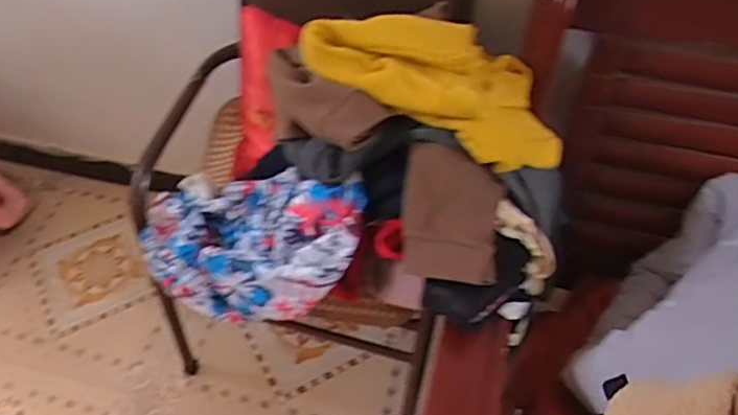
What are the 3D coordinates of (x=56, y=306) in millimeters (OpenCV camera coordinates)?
(-776, 246, 1479)

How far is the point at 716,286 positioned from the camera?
864 millimetres

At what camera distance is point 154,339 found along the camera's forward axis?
143.8 centimetres

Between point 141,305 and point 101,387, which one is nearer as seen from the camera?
point 101,387

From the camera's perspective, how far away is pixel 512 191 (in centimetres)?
93.1

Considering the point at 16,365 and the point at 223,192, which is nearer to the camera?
the point at 223,192

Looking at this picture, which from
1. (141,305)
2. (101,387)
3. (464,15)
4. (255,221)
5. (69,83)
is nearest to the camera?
(255,221)

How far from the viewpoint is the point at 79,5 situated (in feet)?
4.996

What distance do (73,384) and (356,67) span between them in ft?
3.324

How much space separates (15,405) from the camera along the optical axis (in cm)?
130.8

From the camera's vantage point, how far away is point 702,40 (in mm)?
1029

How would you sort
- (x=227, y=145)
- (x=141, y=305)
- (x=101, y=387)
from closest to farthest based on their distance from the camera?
1. (x=227, y=145)
2. (x=101, y=387)
3. (x=141, y=305)

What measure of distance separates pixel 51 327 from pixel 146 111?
68.8 centimetres

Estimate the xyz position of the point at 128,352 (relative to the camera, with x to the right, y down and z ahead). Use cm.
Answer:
(-56.9, 34.2, 141.4)

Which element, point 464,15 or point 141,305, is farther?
point 141,305

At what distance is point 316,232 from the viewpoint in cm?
90.7

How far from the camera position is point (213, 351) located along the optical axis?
141.1 cm

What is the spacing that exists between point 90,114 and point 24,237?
0.475m

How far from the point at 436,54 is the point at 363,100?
0.504ft

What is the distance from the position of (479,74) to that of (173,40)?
896 mm

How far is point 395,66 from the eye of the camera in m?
0.885

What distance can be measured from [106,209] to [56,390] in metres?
0.542

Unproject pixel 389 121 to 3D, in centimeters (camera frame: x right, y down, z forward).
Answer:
(2.7, -12.2, 88.1)
